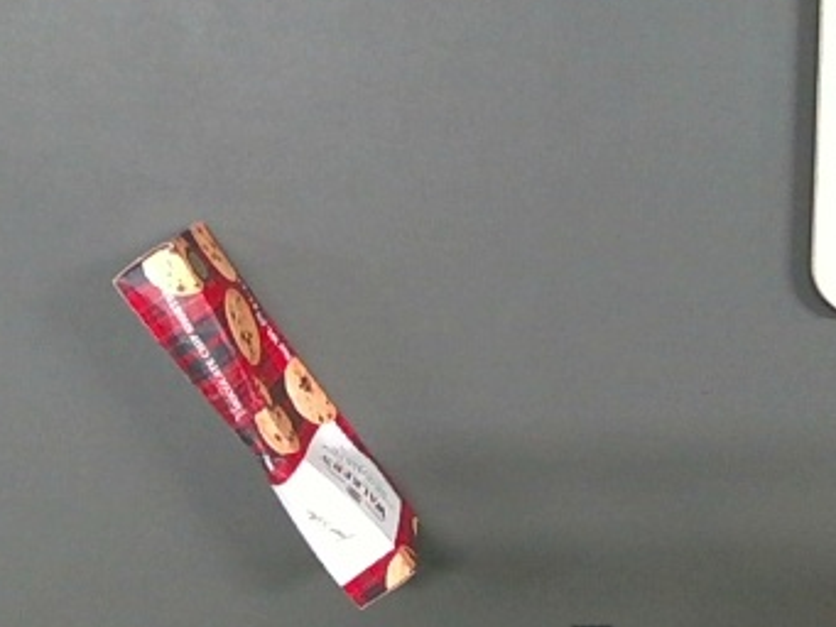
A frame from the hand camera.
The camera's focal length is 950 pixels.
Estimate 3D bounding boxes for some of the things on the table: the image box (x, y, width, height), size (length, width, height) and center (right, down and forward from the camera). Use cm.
- red cookie box: [115, 223, 302, 382], [23.5, 5.4, 8.6], [-8.1, 5.7, 56.0] cm

